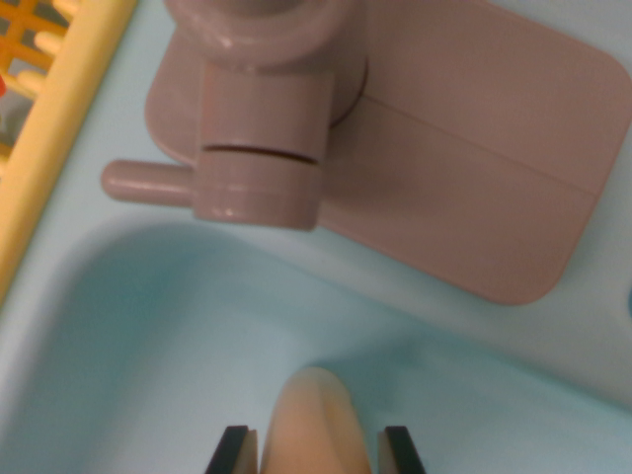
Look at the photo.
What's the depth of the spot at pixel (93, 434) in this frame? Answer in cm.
approx. 17.9cm
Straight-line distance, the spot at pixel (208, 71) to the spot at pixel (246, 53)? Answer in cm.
approx. 0.8cm
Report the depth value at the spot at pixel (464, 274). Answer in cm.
approx. 10.9cm
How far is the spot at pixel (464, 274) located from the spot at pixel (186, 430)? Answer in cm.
approx. 11.5cm
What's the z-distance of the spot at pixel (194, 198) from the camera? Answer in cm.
approx. 8.2cm
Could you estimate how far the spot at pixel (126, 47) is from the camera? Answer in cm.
approx. 12.7cm
